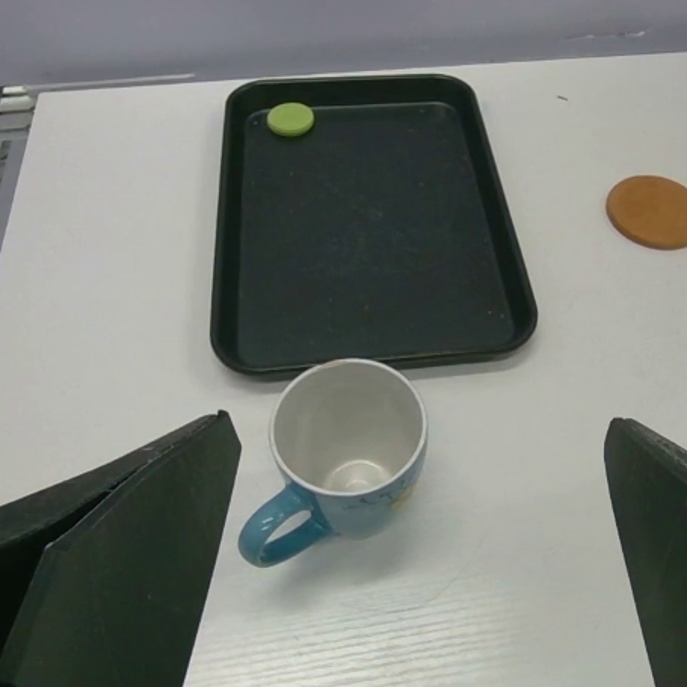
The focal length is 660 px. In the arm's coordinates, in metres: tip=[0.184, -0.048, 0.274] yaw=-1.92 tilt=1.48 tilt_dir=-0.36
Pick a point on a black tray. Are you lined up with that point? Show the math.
Black tray: at (370, 266)
Spot straight below the gripper: (414, 652)
Gap right in the picture ~ -0.045 m
Gap up in the picture ~ 0.293 m
Picture right, in the arm's axes = (cos(yaw), sin(yaw)) = (cos(-1.92), sin(-1.92)) = (-0.342, -0.940)
Picture up, in the arm's axes = (-sin(yaw), cos(yaw)) = (0.940, -0.342)
Move = gap right * picture right + gap up * picture up = -0.045 * (-0.342, -0.940) + 0.293 * (0.940, -0.342) = (0.291, -0.058) m
Target = tip + move = (0.184, -0.048) + (0.291, -0.058) = (0.475, -0.106) m
Distance to move = sqrt(0.291**2 + (-0.058)**2) = 0.297 m
Lined up (within 0.02 m)? 0.297 >= 0.02, so no
